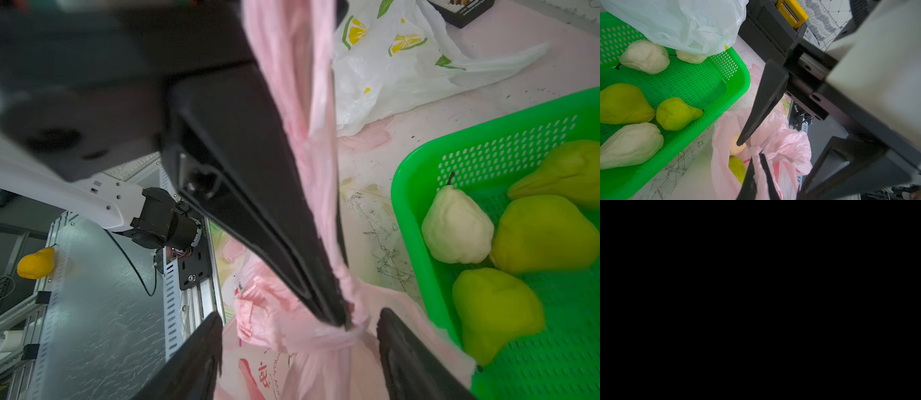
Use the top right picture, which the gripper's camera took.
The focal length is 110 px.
which direction should the robot hand go, and how much, to face the green pear located at (737, 169) straight on
Measure in centimetres. No need to be exact. Left by 5 cm; down by 18 cm
How far must the end effector move forward until its tips are level with the green basket located at (704, 83) in centimetres? No need to be exact. 27 cm
Tool tip moves 7 cm along its heading. Still short of the green pear located at (737, 169) afterwards? Yes or no? Yes
How big is the sideways gap from the hand to the green basket located at (704, 83), and which way in centimetres? No need to be exact. Left by 17 cm
